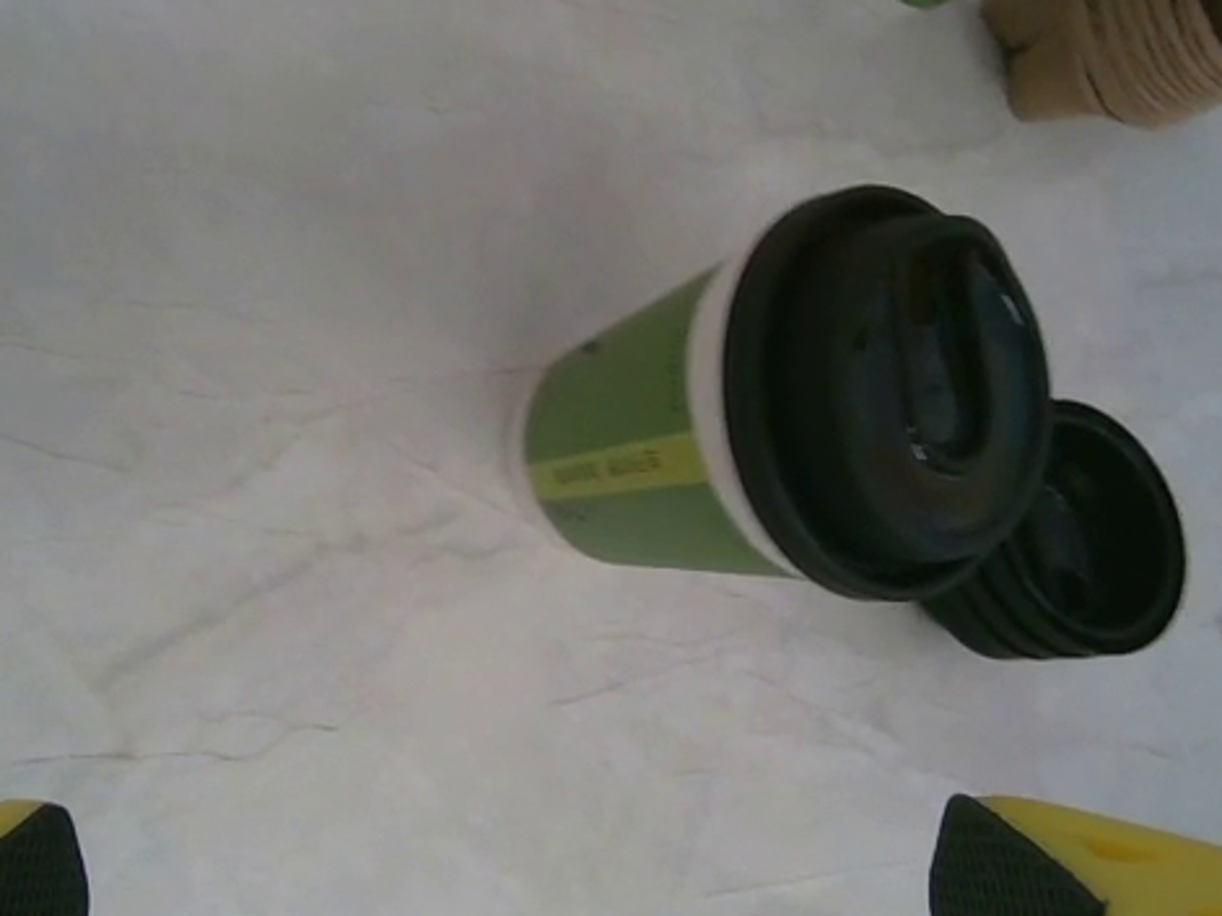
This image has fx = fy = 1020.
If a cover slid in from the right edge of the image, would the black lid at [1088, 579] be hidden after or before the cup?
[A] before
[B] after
A
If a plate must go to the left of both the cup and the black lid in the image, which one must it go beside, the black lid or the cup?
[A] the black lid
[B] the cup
B
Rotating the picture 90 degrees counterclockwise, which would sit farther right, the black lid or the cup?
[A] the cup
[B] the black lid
B
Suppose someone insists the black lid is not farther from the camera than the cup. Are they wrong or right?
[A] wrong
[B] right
A
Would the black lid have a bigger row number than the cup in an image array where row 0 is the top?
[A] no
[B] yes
B
